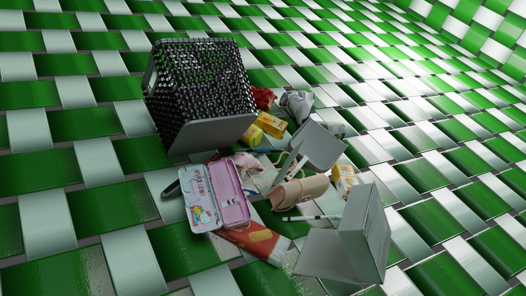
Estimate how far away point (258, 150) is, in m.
1.148
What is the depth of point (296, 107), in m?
1.369
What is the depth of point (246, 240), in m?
0.917
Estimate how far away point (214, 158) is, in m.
1.103
